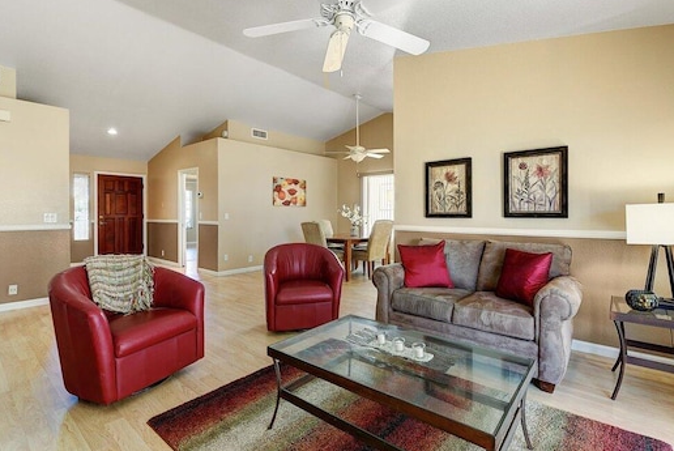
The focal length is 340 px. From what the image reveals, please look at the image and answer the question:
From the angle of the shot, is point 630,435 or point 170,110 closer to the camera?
point 630,435

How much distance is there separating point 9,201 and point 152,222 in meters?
3.64

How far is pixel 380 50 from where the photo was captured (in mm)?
4068

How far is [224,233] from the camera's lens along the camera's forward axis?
6.37m

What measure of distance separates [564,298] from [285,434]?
193cm

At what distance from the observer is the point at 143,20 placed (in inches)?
155

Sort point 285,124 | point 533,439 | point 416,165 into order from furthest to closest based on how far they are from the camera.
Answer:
point 285,124 → point 416,165 → point 533,439

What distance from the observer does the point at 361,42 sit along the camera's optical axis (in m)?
3.92

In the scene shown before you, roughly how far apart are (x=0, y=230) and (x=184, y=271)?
9.69 ft

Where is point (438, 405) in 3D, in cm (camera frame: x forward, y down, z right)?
(148, 78, 44)

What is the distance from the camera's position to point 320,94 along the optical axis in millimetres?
6292

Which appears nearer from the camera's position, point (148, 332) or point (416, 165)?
point (148, 332)

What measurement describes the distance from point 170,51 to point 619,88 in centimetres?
499

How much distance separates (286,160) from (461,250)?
194 inches

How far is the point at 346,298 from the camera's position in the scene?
15.2ft

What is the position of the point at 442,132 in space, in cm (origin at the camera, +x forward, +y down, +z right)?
(363, -101, 115)

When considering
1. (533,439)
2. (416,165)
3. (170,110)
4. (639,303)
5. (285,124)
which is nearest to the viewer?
(533,439)

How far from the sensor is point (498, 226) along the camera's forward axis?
3321mm

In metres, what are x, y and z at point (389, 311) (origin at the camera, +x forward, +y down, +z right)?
(3.03, 0.77, 0.48)

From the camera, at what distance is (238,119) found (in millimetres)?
6546

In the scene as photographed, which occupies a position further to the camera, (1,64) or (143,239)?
(143,239)

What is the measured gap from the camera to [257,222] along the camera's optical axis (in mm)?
6886

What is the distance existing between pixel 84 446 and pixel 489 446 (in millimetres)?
1965
